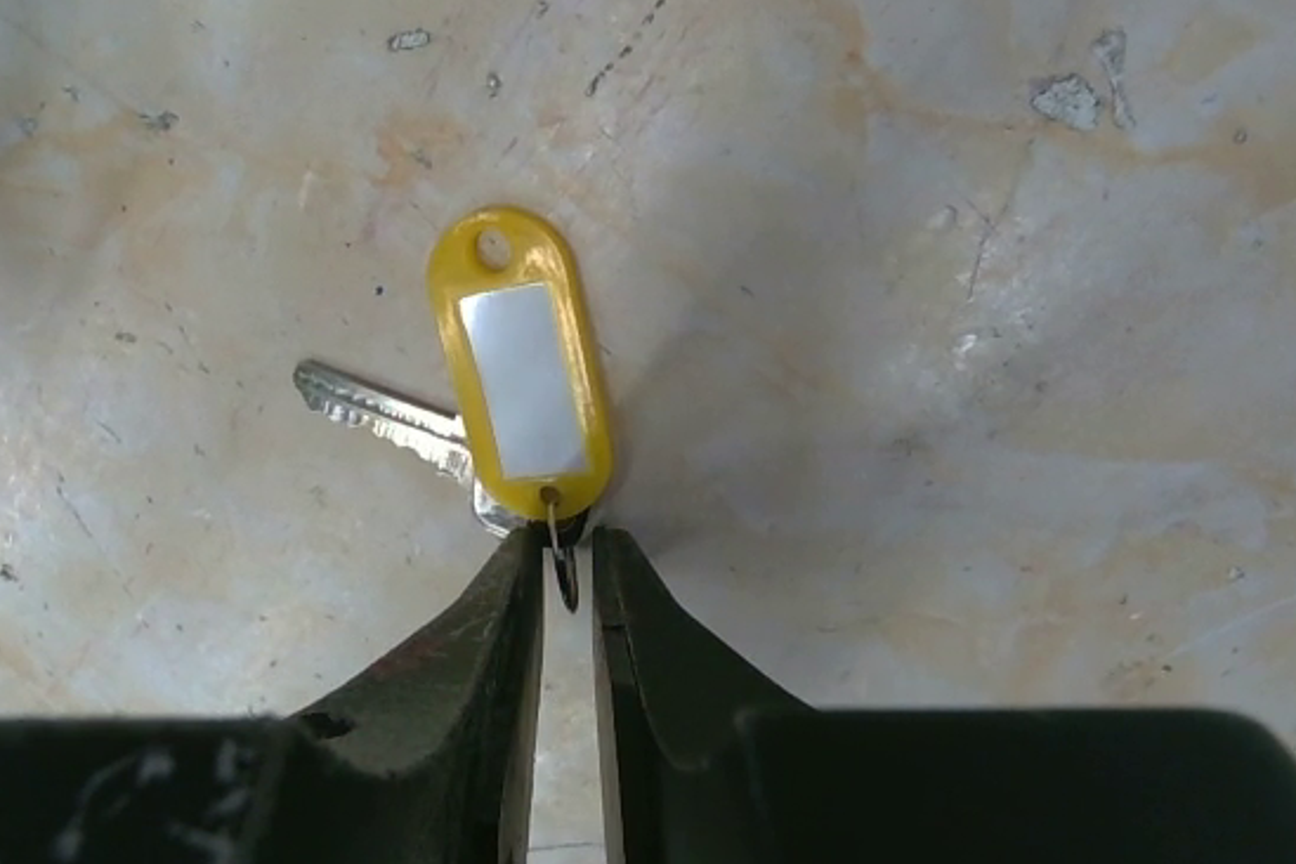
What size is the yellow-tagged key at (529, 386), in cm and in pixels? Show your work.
Real size ≈ 4.9 cm
Endpoints: (486, 211), (563, 518)
Size in the image = √((563 − 486)² + (518 − 211)²) = 317 px
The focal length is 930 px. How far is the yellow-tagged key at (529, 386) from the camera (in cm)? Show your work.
Distance = focal length × real size ÷ size in the image = 930 × 4.9 ÷ 317 = 14.4 cm
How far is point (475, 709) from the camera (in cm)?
7.7
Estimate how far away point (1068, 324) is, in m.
0.123
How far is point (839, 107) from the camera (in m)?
0.119
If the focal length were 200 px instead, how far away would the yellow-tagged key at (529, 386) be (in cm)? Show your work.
Distance = focal length × real size ÷ size in the image = 200 × 4.9 ÷ 317 = 3.1 cm
